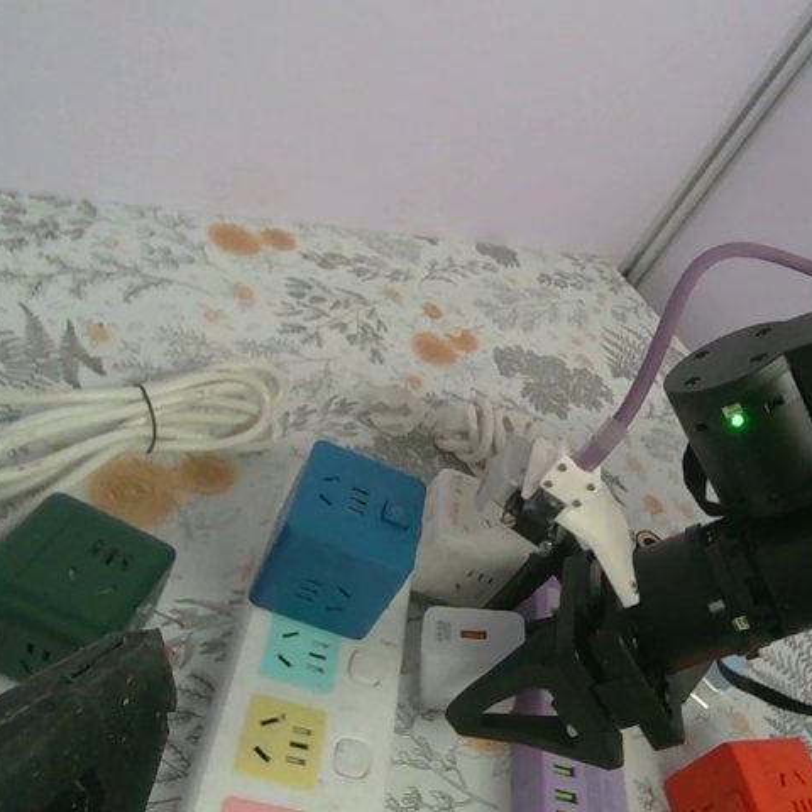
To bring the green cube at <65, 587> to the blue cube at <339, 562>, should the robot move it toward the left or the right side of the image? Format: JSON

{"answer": "right"}

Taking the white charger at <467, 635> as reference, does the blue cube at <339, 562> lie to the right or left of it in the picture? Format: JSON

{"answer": "left"}

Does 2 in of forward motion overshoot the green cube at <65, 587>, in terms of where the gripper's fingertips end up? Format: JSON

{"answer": false}

